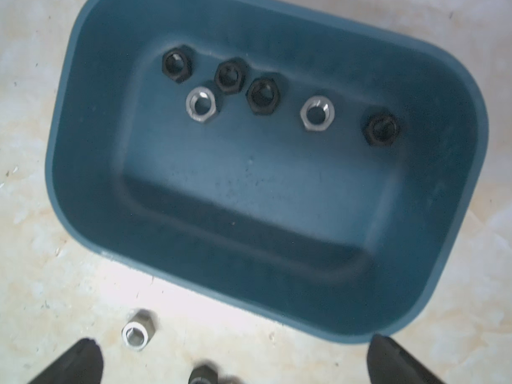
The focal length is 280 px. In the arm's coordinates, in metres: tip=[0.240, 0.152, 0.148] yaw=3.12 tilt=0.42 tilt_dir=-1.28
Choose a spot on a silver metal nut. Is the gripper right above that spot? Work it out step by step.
Silver metal nut: pixel (139, 330)
Where the gripper would land: (261, 234)
Offset right in the image: about -0.108 m
Offset up in the image: about -0.086 m
Image right, in the arm's axes = (cos(yaw), sin(yaw)) = (cos(3.12), sin(3.12)) = (-1.000, 0.022)
Image up, in the arm's axes = (-sin(yaw), cos(yaw)) = (-0.022, -1.000)
Move = offset right * image right + offset up * image up = -0.108 * (-1.000, 0.022) + (-0.086) * (-0.022, -1.000) = (0.110, 0.084) m
Target = tip + move = (0.240, 0.152) + (0.110, 0.084) = (0.350, 0.236) m
Distance to move = sqrt(0.110^2 + 0.084^2) = 0.138 m
Lined up (within 0.02 m)? 0.138 >= 0.02, so no
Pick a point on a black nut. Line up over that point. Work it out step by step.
Black nut: pixel (175, 58)
Where the gripper would land: (261, 234)
Offset right in the image: about -0.068 m
Offset up in the image: about 0.132 m
Image right, in the arm's axes = (cos(yaw), sin(yaw)) = (cos(3.12), sin(3.12)) = (-1.000, 0.022)
Image up, in the arm's axes = (-sin(yaw), cos(yaw)) = (-0.022, -1.000)
Move = offset right * image right + offset up * image up = -0.068 * (-1.000, 0.022) + 0.132 * (-0.022, -1.000) = (0.065, -0.133) m
Target = tip + move = (0.240, 0.152) + (0.065, -0.133) = (0.305, 0.019) m
Distance to move = sqrt(0.065^2 + (-0.133)^2) = 0.148 m
Already lined up (within 0.02 m)? 0.148 >= 0.02, so no
